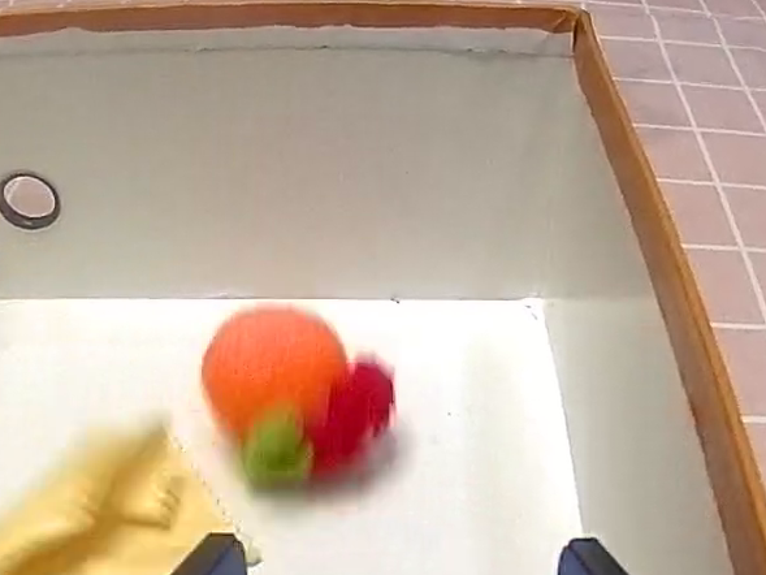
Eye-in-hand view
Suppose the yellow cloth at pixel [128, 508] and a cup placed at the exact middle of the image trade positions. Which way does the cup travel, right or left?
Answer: left
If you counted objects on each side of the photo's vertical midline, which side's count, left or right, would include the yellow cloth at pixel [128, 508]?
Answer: left
